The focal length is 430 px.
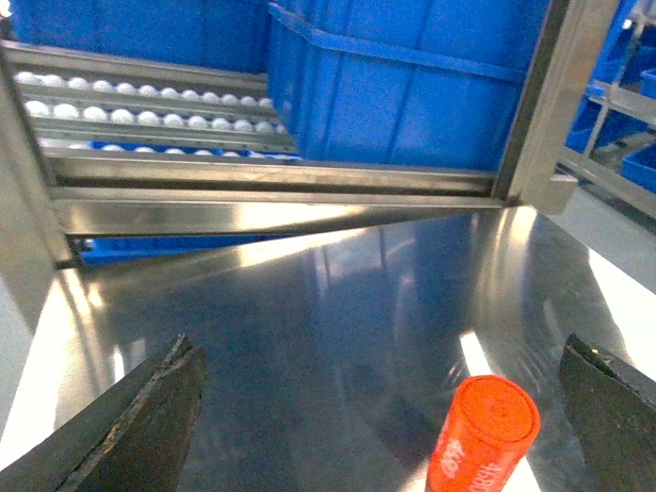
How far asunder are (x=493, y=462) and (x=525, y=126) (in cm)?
48.3

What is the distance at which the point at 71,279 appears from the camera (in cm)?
44.8

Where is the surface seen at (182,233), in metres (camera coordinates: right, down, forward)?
(-0.172, -0.014, 0.516)

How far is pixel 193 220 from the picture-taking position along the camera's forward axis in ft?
1.672

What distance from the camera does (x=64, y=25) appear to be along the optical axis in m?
0.828

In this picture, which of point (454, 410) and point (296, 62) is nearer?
point (454, 410)

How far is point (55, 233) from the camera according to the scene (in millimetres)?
455

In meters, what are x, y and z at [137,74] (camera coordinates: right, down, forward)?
(-0.365, -0.331, 0.844)

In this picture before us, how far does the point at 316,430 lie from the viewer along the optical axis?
12.45 inches

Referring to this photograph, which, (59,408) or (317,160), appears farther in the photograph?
(317,160)

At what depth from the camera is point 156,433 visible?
0.078 meters

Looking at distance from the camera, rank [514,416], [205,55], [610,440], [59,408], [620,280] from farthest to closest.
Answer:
1. [205,55]
2. [620,280]
3. [59,408]
4. [514,416]
5. [610,440]

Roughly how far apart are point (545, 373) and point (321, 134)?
0.406 metres

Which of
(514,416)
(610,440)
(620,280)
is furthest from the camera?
(620,280)

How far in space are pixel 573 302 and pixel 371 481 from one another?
0.328 metres

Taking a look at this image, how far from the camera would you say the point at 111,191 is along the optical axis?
1.533ft

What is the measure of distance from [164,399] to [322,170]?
0.502m

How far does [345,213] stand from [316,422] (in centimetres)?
30.4

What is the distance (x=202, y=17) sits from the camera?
2.945 feet

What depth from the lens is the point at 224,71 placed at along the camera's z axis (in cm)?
93.5

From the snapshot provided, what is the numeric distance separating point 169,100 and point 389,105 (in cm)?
42.0

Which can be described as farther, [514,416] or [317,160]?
[317,160]

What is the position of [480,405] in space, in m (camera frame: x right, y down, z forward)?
(0.086, 0.090, 0.237)
